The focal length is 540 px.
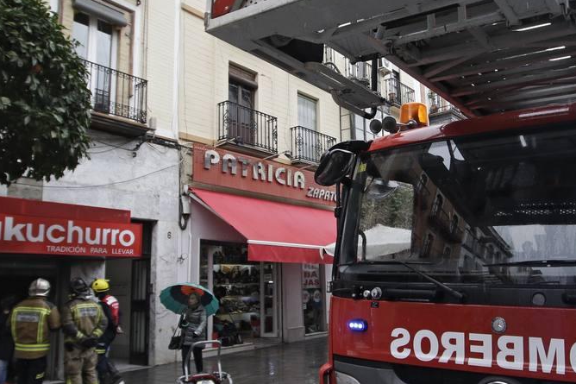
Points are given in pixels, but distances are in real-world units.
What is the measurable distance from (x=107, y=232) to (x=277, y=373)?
388 centimetres

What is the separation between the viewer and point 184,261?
39.7ft

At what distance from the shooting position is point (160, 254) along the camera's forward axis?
11.7 m

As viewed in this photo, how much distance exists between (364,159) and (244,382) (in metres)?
6.75

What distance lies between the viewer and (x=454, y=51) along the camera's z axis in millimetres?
3406

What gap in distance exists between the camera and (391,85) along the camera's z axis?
761 inches

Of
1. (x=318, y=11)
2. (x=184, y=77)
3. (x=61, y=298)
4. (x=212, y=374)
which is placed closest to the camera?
(x=318, y=11)

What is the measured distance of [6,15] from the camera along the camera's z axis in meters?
5.90

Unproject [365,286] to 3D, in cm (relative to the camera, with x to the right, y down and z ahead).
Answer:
(45, 54, 310)

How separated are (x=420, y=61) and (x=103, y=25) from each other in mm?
9664

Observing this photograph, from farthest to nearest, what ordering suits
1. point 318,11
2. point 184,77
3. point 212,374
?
point 184,77
point 212,374
point 318,11

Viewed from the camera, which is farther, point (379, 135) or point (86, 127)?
point (86, 127)

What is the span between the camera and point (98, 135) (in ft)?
35.9

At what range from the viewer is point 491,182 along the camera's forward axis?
291cm

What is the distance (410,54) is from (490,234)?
4.50 ft

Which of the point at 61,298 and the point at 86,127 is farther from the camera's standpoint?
the point at 61,298

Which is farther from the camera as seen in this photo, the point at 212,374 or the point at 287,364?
the point at 287,364

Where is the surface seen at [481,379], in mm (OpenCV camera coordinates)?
(933, 898, 2520)

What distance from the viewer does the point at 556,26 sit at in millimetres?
3018

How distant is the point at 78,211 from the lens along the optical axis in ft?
30.6

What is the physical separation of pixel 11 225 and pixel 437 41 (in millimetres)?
7270

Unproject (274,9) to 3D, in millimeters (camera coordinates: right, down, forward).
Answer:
(-60, -1007, 3030)

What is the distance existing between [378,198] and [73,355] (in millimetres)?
5772
